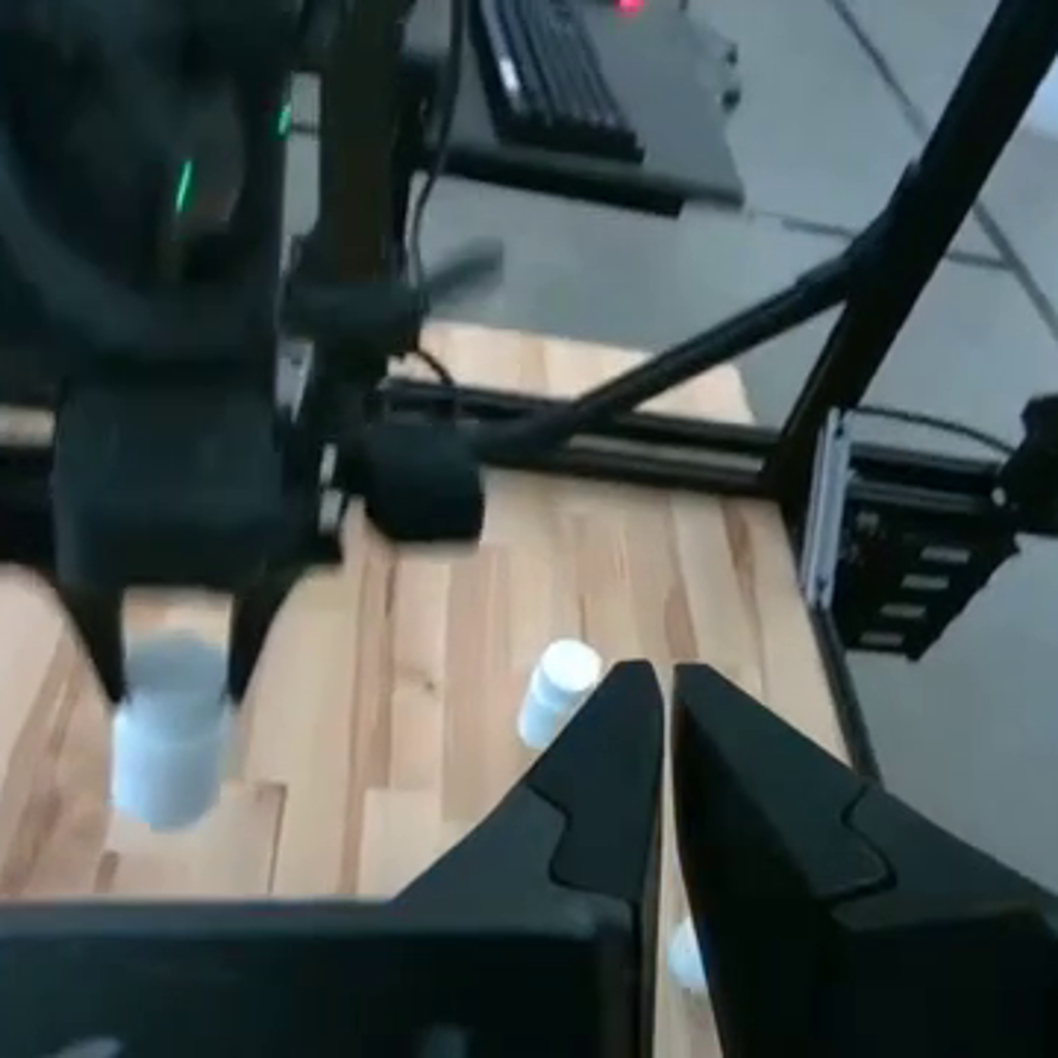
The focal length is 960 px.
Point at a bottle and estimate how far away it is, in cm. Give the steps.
Pixel: (171, 733)
Opposite edges: (113, 733), (230, 733)
Size in the image = 230 - 113 = 117 px
True size ≈ 4.0 cm
Distance from the camera = focal length * true size / size in the image = 960 * 4.0 / 117 = 32.8 cm
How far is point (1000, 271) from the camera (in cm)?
320.7
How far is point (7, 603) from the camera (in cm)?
62.4
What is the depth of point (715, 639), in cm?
71.3
